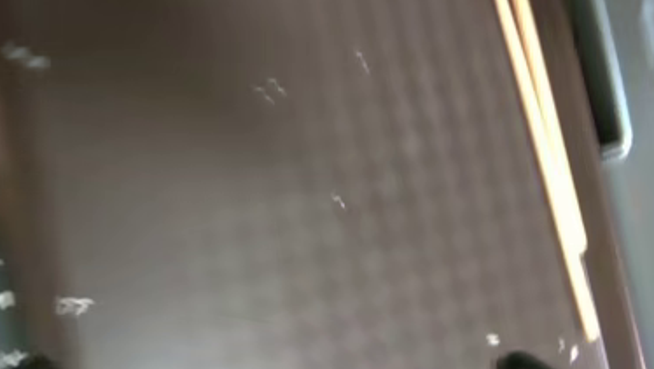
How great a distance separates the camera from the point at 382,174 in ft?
0.97

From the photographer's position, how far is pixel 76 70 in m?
0.25

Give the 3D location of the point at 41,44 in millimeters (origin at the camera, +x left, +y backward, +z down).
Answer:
(128, -243, -63)

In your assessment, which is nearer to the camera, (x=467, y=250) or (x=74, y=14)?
(x=74, y=14)

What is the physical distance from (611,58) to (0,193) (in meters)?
0.31

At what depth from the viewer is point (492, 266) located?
1.028ft

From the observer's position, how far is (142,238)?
250 mm

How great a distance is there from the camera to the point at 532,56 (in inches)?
13.02

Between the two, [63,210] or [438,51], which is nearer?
[63,210]

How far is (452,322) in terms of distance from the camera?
0.30 m

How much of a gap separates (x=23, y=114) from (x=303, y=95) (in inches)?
5.13

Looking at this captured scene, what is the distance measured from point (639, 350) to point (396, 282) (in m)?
0.15

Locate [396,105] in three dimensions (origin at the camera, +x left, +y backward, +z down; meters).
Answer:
(-0.036, -0.303, -0.041)

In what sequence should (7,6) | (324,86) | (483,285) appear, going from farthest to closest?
(483,285) > (324,86) > (7,6)

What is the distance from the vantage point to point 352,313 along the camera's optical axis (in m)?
0.28

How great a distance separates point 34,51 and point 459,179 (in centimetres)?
21.9

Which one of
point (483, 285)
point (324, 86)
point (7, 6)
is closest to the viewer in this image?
point (7, 6)

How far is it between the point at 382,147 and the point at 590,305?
0.495ft

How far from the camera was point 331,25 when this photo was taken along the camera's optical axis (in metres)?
0.29

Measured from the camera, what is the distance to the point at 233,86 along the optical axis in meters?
0.27

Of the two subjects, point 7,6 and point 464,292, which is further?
point 464,292

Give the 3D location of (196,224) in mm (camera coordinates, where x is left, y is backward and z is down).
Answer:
(61, -259, 19)

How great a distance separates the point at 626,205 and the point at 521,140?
0.07 metres
